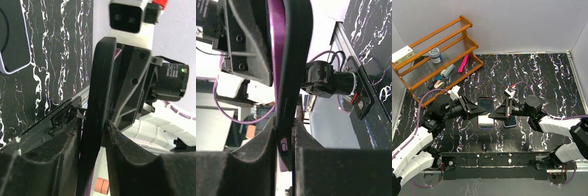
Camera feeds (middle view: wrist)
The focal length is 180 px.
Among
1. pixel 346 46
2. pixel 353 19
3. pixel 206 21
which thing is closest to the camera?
pixel 206 21

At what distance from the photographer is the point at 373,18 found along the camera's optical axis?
0.419 m

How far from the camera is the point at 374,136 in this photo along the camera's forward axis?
14.65 inches

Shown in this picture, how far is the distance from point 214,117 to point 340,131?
302.2cm

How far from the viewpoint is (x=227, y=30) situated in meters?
0.183

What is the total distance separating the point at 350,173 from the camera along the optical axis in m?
0.031

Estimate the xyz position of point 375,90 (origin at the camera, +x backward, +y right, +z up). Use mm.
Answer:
(-381, 177, 16)

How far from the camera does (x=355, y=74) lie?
0.462 m

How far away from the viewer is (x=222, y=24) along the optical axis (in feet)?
0.799

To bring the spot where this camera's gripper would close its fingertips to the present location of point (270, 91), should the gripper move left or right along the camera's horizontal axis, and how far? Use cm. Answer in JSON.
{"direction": "left", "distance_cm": 6.3}

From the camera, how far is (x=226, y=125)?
120.43 inches

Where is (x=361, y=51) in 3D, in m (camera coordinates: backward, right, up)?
(-0.464, 0.178, 0.122)

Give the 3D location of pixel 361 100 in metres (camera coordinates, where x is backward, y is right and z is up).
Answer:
(-0.432, 0.165, -0.006)

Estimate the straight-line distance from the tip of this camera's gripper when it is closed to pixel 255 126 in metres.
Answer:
2.591

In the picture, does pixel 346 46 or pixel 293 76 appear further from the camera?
pixel 346 46

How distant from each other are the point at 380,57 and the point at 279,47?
13.34 inches

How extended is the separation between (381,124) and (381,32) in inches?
7.69

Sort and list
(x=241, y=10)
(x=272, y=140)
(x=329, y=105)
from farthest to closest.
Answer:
1. (x=329, y=105)
2. (x=241, y=10)
3. (x=272, y=140)

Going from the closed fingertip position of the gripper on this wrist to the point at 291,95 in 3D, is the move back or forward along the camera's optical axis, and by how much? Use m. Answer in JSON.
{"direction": "back", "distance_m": 0.045}

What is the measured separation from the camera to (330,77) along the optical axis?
437 millimetres

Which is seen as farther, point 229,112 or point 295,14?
point 229,112

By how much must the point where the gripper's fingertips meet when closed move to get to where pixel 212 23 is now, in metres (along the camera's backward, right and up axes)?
(-0.092, -0.104, 0.121)

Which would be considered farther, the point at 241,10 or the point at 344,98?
the point at 344,98

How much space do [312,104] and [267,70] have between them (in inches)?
32.78

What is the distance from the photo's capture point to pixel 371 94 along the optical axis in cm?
40.0

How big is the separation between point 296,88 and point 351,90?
0.383m

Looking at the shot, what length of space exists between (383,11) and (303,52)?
38.0 cm
